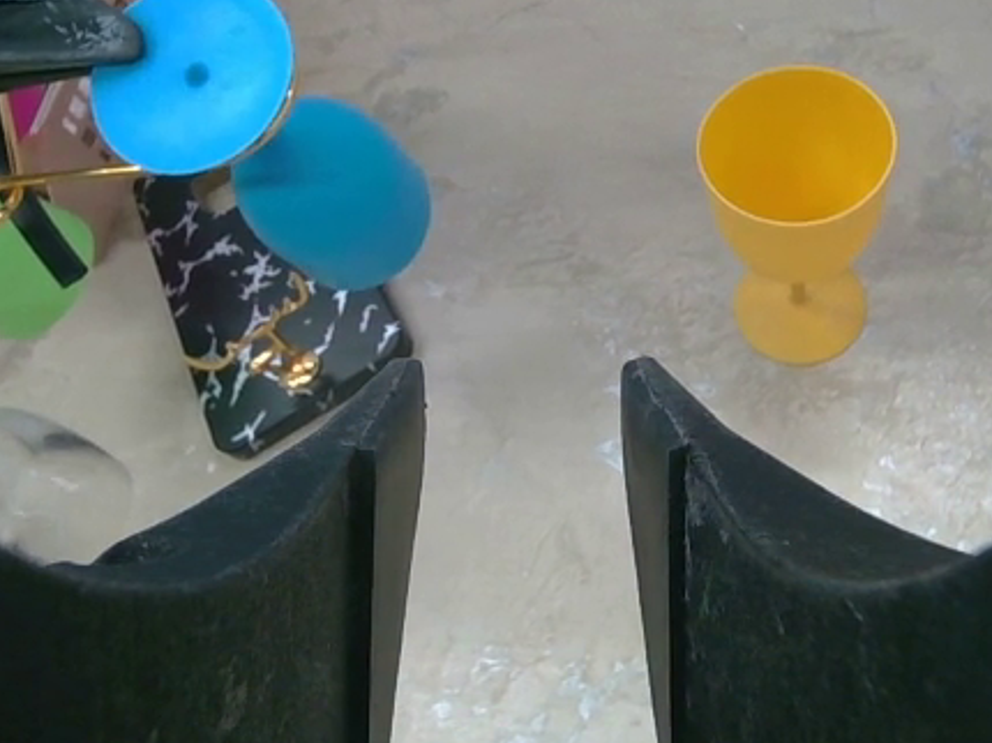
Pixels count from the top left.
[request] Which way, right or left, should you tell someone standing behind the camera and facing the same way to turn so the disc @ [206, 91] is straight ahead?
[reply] left
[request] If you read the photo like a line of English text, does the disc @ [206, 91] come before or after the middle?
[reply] before
